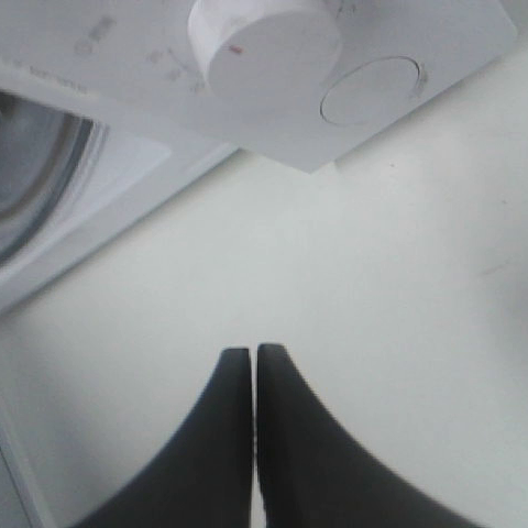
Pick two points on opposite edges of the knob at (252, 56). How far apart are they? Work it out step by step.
True size ≈ 3.7 cm
Endpoints: (196, 56), (338, 56)
Size in the image = 338 - 196 = 142 px
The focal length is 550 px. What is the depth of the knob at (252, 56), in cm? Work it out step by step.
Depth = focal length · true size / size in the image = 550 · 3.7 / 142 = 14.3 cm
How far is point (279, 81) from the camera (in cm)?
14.9
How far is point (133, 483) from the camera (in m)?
0.07
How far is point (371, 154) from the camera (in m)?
0.24
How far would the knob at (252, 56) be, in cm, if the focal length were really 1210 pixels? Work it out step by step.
Depth = focal length · true size / size in the image = 1210 · 3.7 / 142 = 31.5 cm
